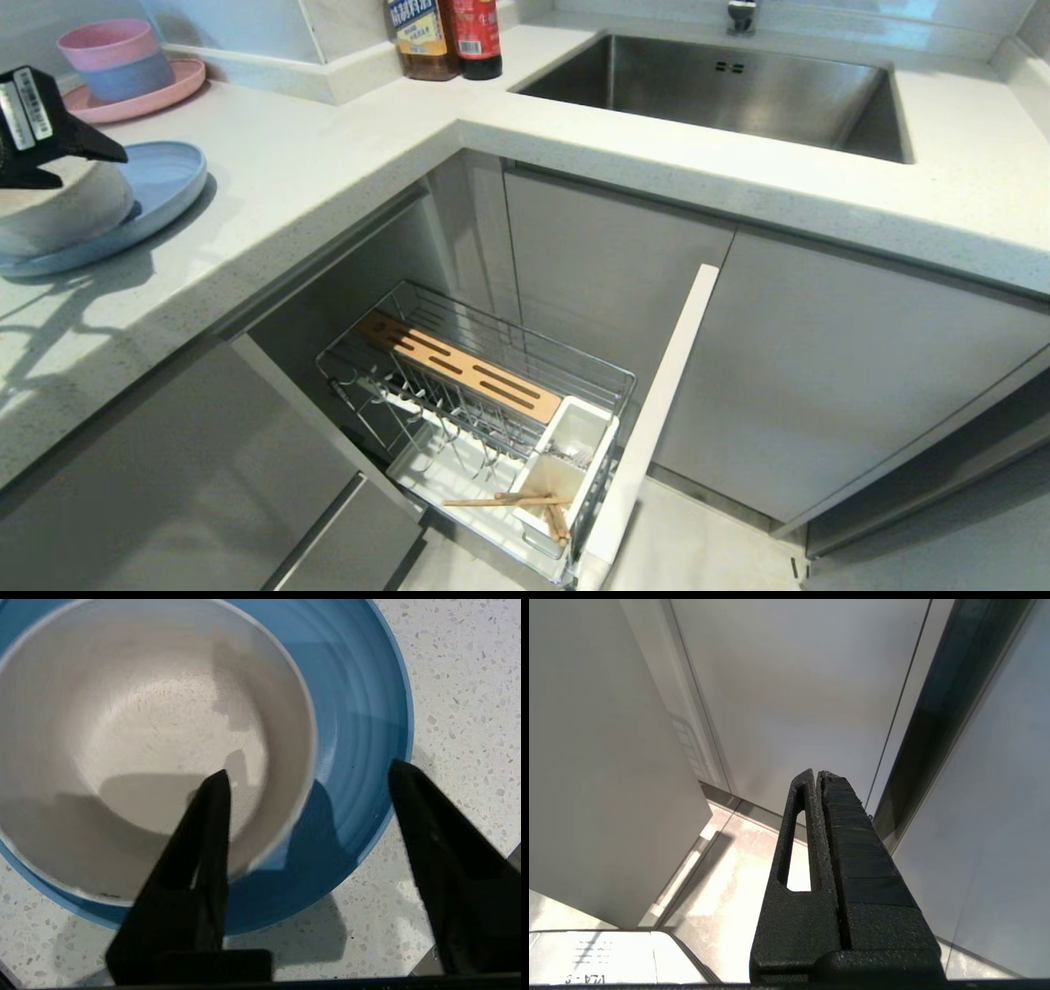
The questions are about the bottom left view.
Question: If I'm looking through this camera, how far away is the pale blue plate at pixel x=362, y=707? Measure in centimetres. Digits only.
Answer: 18.3

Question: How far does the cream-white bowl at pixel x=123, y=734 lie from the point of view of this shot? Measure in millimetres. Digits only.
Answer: 189

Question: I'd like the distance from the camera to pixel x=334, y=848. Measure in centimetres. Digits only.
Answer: 17.0

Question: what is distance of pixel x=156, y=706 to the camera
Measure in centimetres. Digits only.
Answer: 19.1

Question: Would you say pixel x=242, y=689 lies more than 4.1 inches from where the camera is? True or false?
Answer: True

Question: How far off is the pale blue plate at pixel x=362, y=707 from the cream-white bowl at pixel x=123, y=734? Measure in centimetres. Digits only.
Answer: 12.7

